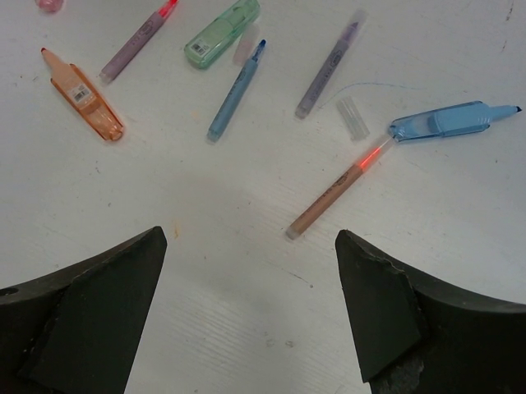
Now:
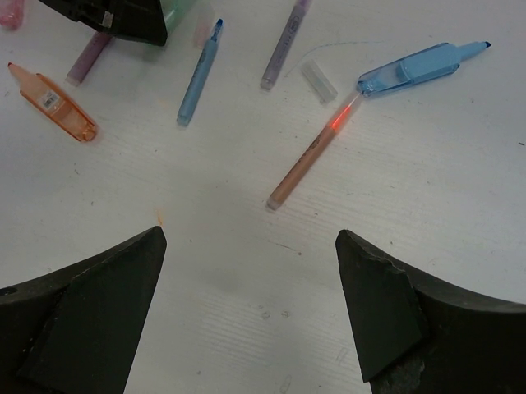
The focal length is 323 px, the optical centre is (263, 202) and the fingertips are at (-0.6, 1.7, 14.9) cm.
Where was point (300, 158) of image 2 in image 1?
[325, 193]
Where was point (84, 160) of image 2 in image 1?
[107, 160]
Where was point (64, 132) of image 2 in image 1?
[90, 128]
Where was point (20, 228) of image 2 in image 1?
[30, 219]
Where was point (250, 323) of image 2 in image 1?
[253, 349]
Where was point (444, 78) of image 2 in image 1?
[472, 135]
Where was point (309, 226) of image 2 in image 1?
[324, 260]
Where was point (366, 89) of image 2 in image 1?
[398, 134]
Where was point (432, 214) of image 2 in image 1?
[444, 266]
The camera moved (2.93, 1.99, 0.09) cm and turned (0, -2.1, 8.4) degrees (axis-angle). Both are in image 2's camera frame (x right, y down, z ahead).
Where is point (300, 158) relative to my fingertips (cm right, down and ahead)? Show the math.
In image 1: (325, 193)
Lens distortion: small
Without the rotation = (325, 193) rotated by (0, 2.1, -8.4) degrees = (335, 183)
Parallax in x = 335 - 300 = 35 px
Pixels from centre = 335 - 263 = 72 px
Depth = (focal length * move right - pixels from centre * move ahead) / parallax = (323 * 2.93 - 72 * 0.09) / 35 = (946.39 - 6.48) / 35 = 939.91 / 35 = 26.9 cm
Right of the camera = (x - centre x) * depth / focal length = (300 - 263) * 26.9 / 323 = 3.1 cm
Down from the camera = (y - centre y) * depth / focal length = (158 - 202) * 26.9 / 323 = -3.7 cm
Offset = (right, down, depth) - fingertips = (3.1, -3.7, 26.9) - (-0.6, 1.7, 14.9) = (3.7, -5.4, 12.0) cm
Would closing now pinch that exact spot? no
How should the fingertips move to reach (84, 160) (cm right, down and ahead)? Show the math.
In image 1: (107, 160)
Lens distortion: small
Without the rotation = (107, 160) rotated by (0, 2.1, -8.4) degrees = (117, 183)
Parallax in x = 117 - 84 = 33 px
Pixels from centre = 117 - 263 = -146 px
Depth = (focal length * move right - pixels from centre * move ahead) / parallax = (323 * 2.93 - (-146) * 0.09) / 33 = (946.39 - (-13.14)) / 33 = 959.53 / 33 = 29.1 cm
Right of the camera ≈ -16.3 cm
Down from the camera ≈ -3.8 cm
Offset = (right, down, depth) - fingertips = (-16.3, -3.8, 29.1) - (-0.6, 1.7, 14.9) = (-15.7, -5.5, 14.2) cm
Would closing now pinch that exact spot? no
